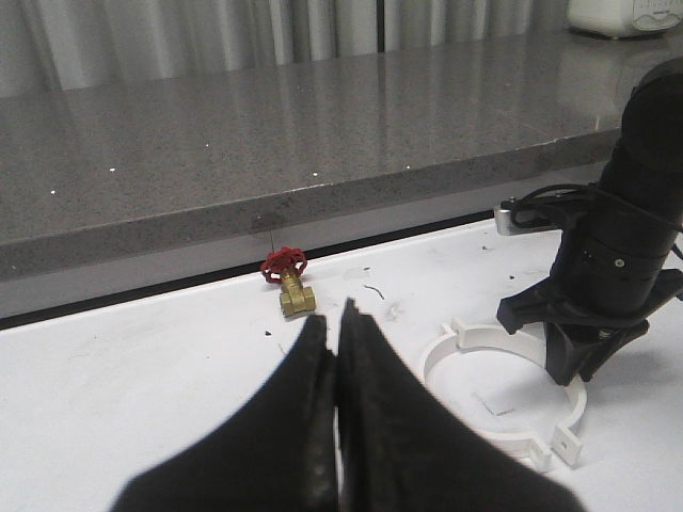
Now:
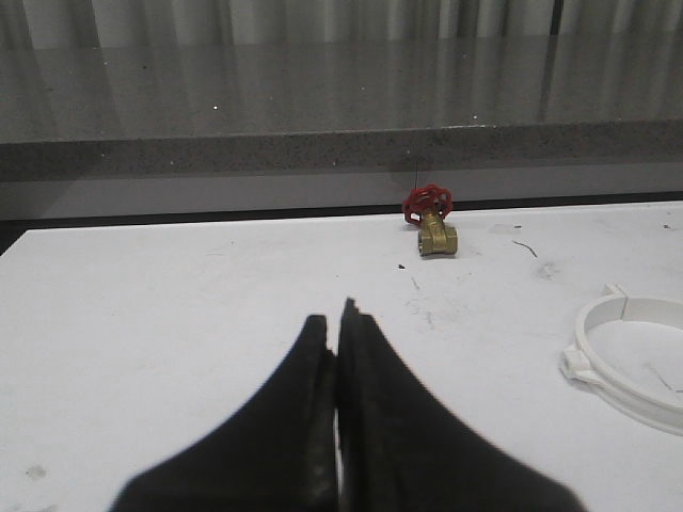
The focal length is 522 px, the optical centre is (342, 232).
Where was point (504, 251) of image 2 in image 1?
[356, 298]
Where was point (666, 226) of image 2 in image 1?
[484, 247]
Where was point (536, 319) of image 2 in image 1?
hidden
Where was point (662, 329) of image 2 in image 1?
[484, 355]
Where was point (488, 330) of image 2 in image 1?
hidden
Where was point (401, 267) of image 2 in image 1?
[268, 333]
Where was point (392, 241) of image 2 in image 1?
[256, 306]
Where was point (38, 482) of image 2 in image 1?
out of view
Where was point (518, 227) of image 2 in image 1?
[366, 269]
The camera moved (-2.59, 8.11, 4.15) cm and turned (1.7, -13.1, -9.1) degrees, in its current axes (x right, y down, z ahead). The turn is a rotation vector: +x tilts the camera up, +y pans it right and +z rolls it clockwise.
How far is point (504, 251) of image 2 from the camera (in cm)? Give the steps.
Same point in image 1: (356, 298)
Lens distortion: small
Without the rotation = (356, 298) rotated by (-1.7, 13.1, 9.1) degrees = (466, 327)
Shift in y = 327 - 251 = 76 px
Pixels from centre = 327 - 232 = 95 px
Depth = (focal length · move down - pixels from centre · move ahead) / shift = (522 · 8.11 - 95 · 4.15) / 76 = (4233.42 - 394.25) / 76 = 3839.17 / 76 = 50.5 cm
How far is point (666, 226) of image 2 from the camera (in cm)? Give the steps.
Same point in image 1: (484, 247)
Lens distortion: small
Without the rotation = (484, 247) rotated by (-1.7, 13.1, 9.1) degrees = (617, 299)
Shift in y = 299 - 226 = 73 px
Pixels from centre = 299 - 232 = 67 px
Depth = (focal length · move down - pixels from centre · move ahead) / shift = (522 · 8.11 - 67 · 4.15) / 73 = (4233.42 - 278.05) / 73 = 3955.37 / 73 = 54.2 cm
